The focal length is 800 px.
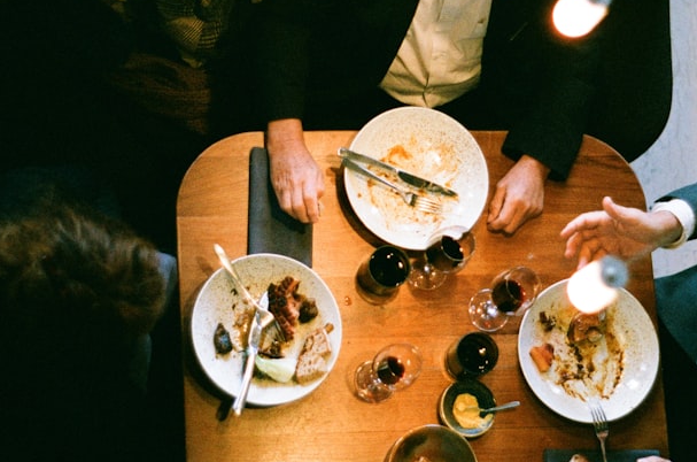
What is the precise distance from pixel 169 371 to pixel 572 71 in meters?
1.40

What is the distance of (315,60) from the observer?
2.28 m

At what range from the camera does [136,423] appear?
2.18 m

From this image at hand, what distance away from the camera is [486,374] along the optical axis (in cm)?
186

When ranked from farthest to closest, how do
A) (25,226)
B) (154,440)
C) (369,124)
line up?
(154,440)
(369,124)
(25,226)

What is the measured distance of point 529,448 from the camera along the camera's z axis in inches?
72.7

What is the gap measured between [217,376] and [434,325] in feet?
1.65

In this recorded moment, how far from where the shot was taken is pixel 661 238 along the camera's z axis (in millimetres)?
2014

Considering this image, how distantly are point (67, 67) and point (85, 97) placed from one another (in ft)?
0.31

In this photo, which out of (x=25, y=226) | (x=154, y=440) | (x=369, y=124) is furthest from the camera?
(x=154, y=440)

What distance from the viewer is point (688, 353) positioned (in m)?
2.18

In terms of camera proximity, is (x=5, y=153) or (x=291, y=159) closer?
(x=291, y=159)

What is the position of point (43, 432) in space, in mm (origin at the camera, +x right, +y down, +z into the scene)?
(-710, 467, 1899)

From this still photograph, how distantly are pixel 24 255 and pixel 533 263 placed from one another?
1152mm

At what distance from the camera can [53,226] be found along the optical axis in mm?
1653

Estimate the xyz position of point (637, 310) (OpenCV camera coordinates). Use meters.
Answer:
(0.70, 0.19, 1.94)

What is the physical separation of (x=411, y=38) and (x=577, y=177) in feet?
1.99

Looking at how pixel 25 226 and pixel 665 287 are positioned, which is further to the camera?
pixel 665 287

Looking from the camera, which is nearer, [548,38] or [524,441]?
[524,441]

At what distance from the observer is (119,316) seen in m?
1.74

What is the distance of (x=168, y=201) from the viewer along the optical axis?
2.41 metres

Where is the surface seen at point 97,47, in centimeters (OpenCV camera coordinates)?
(-70, -51, 221)

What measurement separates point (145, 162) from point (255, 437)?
944 millimetres
